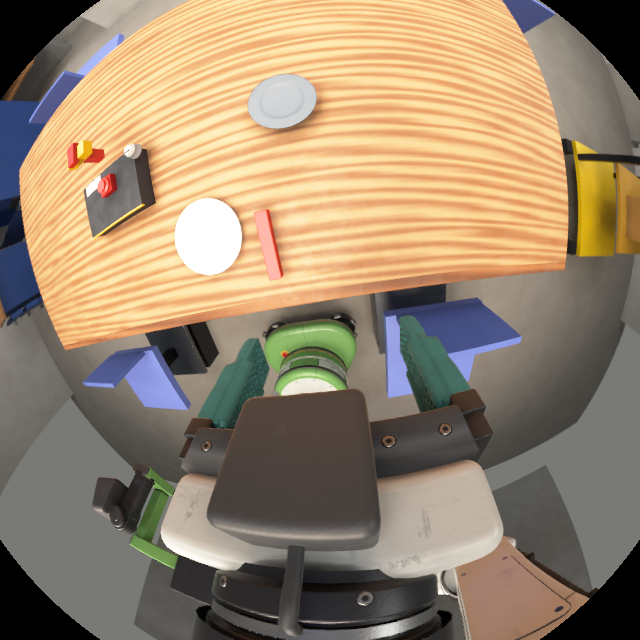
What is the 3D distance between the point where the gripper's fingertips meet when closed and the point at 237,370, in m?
0.064

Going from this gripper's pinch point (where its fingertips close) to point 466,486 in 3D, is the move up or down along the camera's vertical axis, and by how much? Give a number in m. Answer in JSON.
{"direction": "down", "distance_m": 0.024}

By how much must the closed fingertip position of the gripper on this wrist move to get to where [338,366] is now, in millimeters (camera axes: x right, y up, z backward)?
(89, -225, -1042)

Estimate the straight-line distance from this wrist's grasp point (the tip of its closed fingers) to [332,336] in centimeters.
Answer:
111.0

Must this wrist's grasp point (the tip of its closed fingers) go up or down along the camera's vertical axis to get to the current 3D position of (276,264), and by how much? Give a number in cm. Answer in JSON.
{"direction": "up", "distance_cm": 13.3}

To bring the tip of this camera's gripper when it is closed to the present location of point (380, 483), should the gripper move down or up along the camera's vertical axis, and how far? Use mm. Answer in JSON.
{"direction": "down", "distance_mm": 25}

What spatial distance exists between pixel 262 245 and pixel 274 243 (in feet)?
0.083

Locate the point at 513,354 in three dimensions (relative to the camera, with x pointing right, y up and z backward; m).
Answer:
(1.750, -0.312, -1.593)

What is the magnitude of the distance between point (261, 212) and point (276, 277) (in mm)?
141

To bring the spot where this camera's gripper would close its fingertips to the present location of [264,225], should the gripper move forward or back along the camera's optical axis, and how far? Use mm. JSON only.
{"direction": "forward", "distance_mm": 278}

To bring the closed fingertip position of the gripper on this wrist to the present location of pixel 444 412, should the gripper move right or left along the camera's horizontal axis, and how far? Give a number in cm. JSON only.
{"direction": "right", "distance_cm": 3.3}

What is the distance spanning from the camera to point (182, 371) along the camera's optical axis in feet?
4.813

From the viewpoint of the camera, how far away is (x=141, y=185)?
1.209 feet

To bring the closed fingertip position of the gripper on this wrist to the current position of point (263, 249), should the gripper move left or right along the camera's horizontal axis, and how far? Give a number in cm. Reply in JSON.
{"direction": "left", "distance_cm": 12.4}

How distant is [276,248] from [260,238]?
0.041 m

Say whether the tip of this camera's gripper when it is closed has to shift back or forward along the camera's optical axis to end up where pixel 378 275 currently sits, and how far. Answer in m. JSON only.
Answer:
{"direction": "forward", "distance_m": 0.345}

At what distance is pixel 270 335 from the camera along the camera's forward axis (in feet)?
4.292

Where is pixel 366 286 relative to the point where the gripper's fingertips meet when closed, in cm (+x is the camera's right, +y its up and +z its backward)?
(9.8, 9.2, -35.8)

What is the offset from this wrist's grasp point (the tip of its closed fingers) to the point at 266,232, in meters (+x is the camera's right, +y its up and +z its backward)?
(-0.115, 0.194, -0.285)

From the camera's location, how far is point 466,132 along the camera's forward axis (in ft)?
1.083
